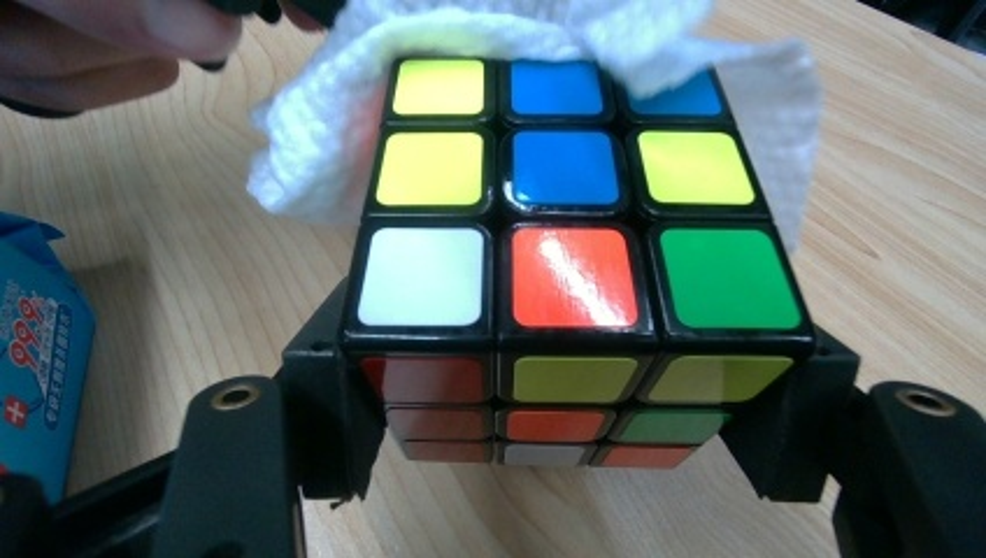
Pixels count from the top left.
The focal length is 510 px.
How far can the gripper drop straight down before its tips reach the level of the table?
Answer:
The tips are 4.9 cm up.
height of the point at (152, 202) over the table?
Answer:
Its height is 0.0 cm.
